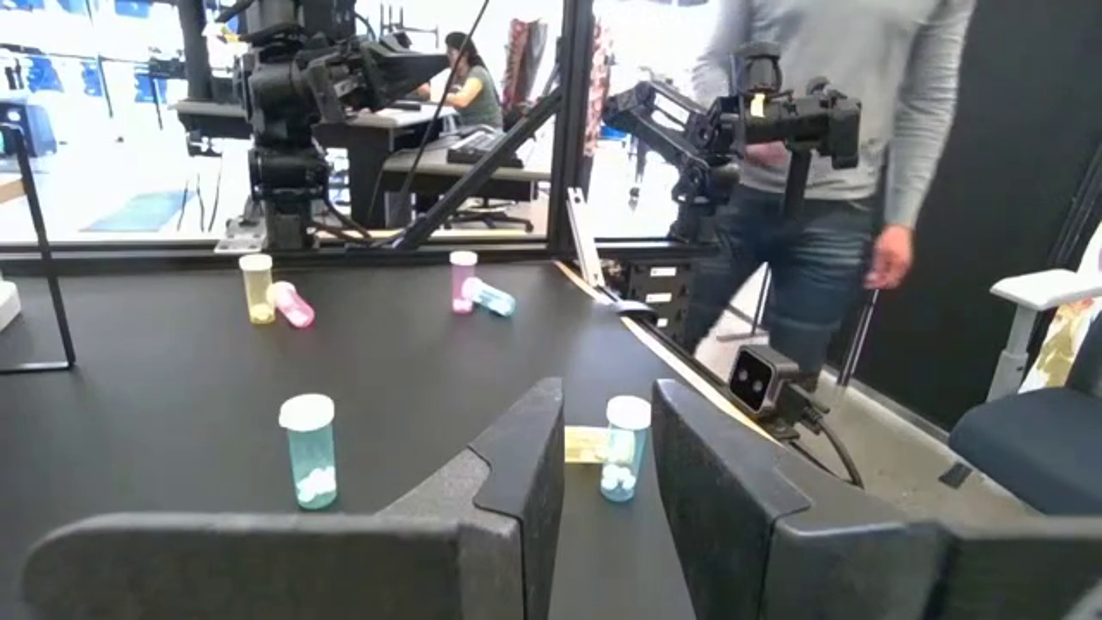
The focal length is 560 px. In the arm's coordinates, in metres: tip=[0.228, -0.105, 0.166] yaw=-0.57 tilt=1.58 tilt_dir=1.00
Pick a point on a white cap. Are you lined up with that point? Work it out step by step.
White cap: at (307, 412)
Going straight down, the gripper lands: below the image
Offset right in the image ≈ -0.136 m
Offset up in the image ≈ 0.170 m
Image right, in the arm's axes = (cos(yaw), sin(yaw)) = (cos(-0.57), sin(-0.57)) = (0.842, -0.540)
Image up, in the arm's axes = (-sin(yaw), cos(yaw)) = (0.540, 0.842)
Move = offset right × image right + offset up × image up = -0.136 × (0.842, -0.540) + 0.170 × (0.540, 0.842) = (-0.023, 0.217) m
New position = tip + move = (0.228, -0.105) + (-0.023, 0.217) = (0.205, 0.112) m
Distance to move = √((-0.023)² + 0.217²) = 0.218 m
Lined up (within 0.02 m)? 0.218 ≥ 0.02, so no
